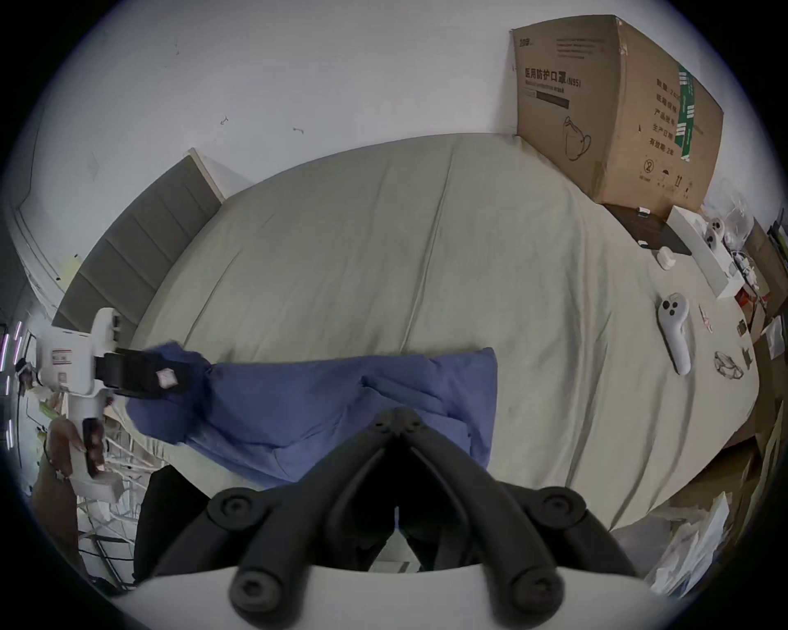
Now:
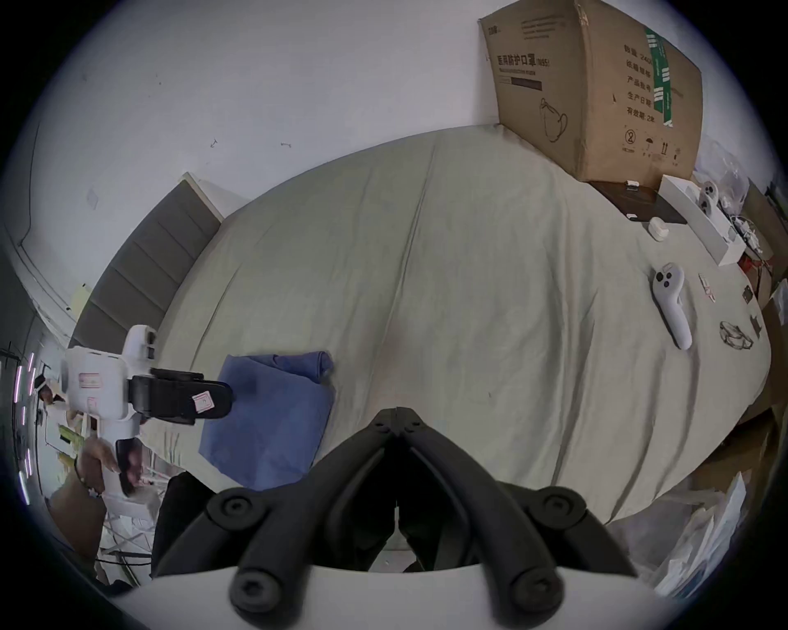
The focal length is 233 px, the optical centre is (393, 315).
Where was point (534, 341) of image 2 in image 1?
[553, 357]
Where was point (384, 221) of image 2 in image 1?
[402, 219]
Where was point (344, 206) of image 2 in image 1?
[358, 199]
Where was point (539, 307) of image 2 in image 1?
[558, 323]
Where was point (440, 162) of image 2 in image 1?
[459, 166]
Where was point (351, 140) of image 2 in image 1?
[366, 133]
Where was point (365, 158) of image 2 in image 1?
[381, 153]
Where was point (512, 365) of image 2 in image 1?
[532, 379]
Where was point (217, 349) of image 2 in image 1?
[211, 335]
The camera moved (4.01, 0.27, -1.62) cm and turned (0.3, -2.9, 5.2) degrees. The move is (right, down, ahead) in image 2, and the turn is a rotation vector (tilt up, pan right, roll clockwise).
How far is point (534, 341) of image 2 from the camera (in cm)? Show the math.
Same point in image 1: (553, 357)
Lens distortion: too large to triangulate
Estimated depth ~ 23.5 cm
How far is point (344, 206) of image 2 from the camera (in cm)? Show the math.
Same point in image 1: (358, 199)
Lens distortion: too large to triangulate
Estimated depth ~ 53.2 cm
